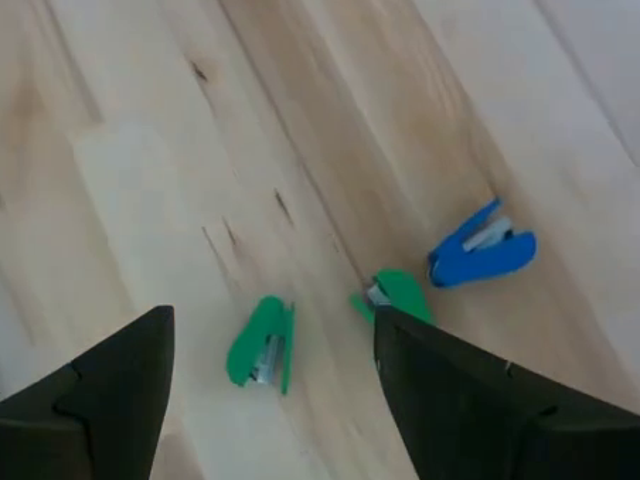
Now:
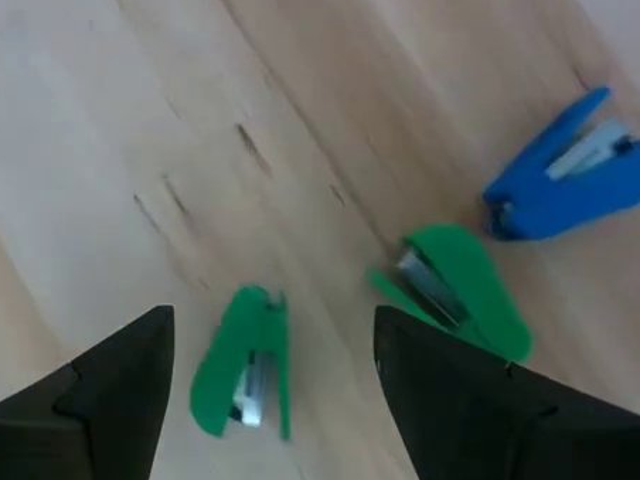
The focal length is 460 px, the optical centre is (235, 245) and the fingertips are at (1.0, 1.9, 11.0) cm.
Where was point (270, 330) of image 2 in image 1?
[283, 323]
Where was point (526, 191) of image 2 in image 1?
[448, 256]
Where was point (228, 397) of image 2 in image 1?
[250, 363]
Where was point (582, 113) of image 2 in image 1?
[485, 213]
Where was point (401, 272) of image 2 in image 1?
[369, 297]
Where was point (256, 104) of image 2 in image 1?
[289, 179]
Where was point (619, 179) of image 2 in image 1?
[503, 254]
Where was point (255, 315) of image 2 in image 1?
[273, 313]
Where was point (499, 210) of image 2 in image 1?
[433, 265]
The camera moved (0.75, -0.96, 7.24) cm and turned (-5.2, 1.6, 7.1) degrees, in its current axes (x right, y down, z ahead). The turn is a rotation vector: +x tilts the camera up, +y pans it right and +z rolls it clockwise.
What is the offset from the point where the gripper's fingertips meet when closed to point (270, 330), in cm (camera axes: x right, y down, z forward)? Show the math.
Match in image 1: (283, 323)
Lens distortion: small
Corrected for the turn = (283, 323) rotated by (5.2, -1.6, -7.1) degrees = (276, 275)
Parallax in y = 275 - 330 = -55 px
Pixels from centre = 275 - 245 = 30 px
Depth = (focal length * move down - pixels from centre * move ahead) / parallax = (460 * (-0.96) - 30 * 7.24) / (-55) = (-441.6 - 217.2) / (-55) = -658.8 / (-55) = 12.0 cm
Right of the camera = (x - centre x) * depth / focal length = (270 - 235) * 12.0 / 460 = 0.9 cm
Down from the camera = (y - centre y) * depth / focal length = (330 - 245) * 12.0 / 460 = 2.2 cm
From the fingertips = (right, down, depth) - fingertips = (0.9, 2.2, 12.0) - (1.0, 1.9, 11.0) = (-0.1, 0.3, 1.0) cm
Is that point where the fingertips would close? maybe
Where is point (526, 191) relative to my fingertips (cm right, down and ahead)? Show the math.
Match in image 1: (448, 256)
Lens distortion: small
Corrected for the turn = (448, 256) rotated by (5.2, -1.6, -7.1) degrees = (431, 189)
Parallax in x = 431 - 526 = -95 px
Pixels from centre = 431 - 235 = 196 px
Depth = (focal length * move right - pixels from centre * move ahead) / parallax = (460 * 0.75 - 196 * 7.24) / (-95) = (345 - 1419.04) / (-95) = -1074.04 / (-95) = 11.3 cm
Right of the camera = (x - centre x) * depth / focal length = (526 - 235) * 11.3 / 460 = 7.1 cm
Down from the camera = (y - centre y) * depth / focal length = (191 - 245) * 11.3 / 460 = -1.3 cm
From the fingertips = (right, down, depth) - fingertips = (7.1, -1.3, 11.3) - (1.0, 1.9, 11.0) = (6.1, -3.2, 0.3) cm
Is that point where the fingertips would close? no
